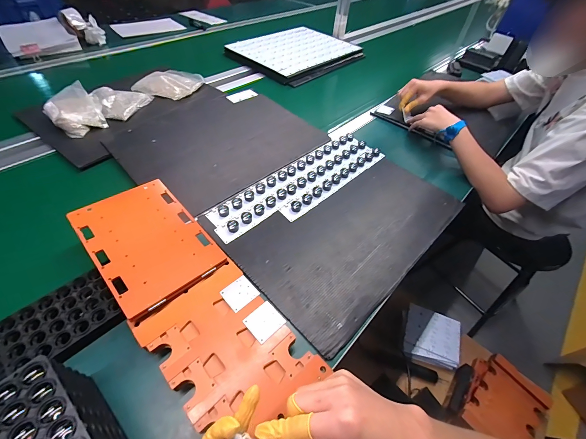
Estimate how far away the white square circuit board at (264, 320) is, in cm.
40.5
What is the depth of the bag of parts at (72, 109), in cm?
73.2
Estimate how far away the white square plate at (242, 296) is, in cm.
43.5
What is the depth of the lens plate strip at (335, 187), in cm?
65.3
